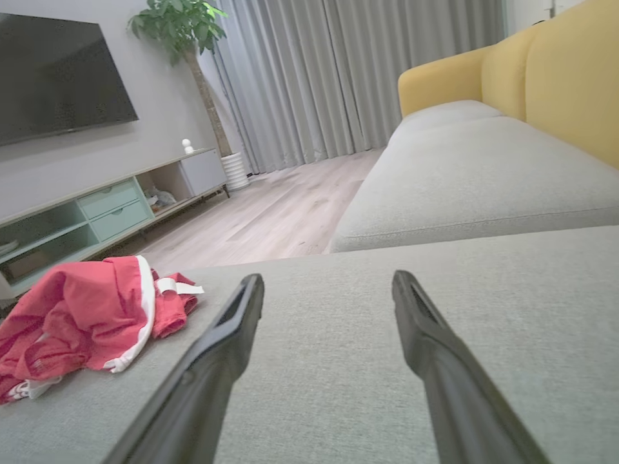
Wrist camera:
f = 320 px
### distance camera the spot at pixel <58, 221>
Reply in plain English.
It's 2.05 metres away.

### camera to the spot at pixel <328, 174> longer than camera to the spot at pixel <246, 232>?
Yep.

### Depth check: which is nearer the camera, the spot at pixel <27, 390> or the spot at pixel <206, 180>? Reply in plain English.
Going with the spot at pixel <27, 390>.

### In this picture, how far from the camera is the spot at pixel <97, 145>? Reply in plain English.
2.48 metres or so.

